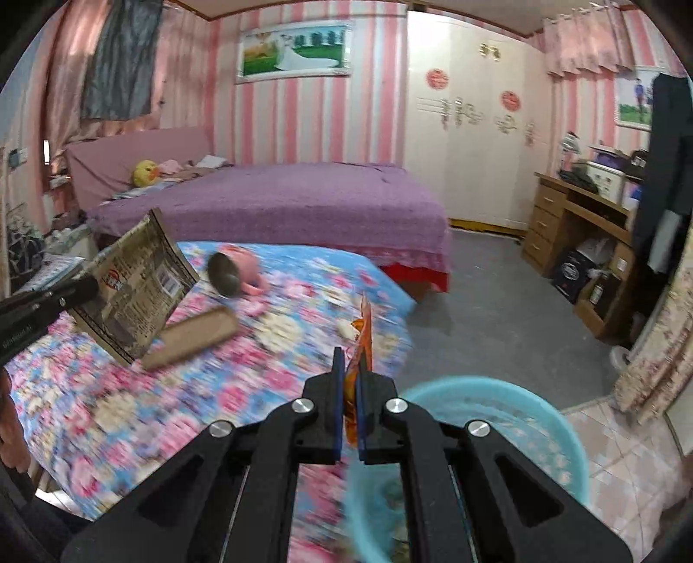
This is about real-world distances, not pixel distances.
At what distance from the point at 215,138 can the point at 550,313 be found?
365.3cm

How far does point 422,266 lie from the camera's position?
3.579 ft

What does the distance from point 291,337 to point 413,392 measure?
16.0cm

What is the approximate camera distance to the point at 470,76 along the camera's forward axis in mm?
1663

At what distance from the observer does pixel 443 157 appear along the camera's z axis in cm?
208.9

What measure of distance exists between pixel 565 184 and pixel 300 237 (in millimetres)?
1759

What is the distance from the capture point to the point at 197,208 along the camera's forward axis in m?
1.05

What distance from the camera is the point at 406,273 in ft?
3.70

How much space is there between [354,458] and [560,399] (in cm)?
103.5

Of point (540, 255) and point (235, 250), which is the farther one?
point (540, 255)

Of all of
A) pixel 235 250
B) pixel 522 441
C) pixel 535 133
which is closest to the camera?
pixel 522 441

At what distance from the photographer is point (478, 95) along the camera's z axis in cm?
174.6

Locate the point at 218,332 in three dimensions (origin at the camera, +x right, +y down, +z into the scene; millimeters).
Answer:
(-173, 64, 326)

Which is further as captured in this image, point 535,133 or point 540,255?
point 535,133

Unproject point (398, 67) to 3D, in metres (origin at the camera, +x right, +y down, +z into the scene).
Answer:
(0.551, -2.333, 2.135)

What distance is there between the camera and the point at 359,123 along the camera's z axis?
8.228 ft

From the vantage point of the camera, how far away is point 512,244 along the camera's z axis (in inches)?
85.77

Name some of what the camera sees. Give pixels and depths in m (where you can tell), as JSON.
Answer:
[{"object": "light blue basket", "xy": [520, 412], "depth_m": 0.240}, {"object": "orange wrapper", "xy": [363, 334]}]
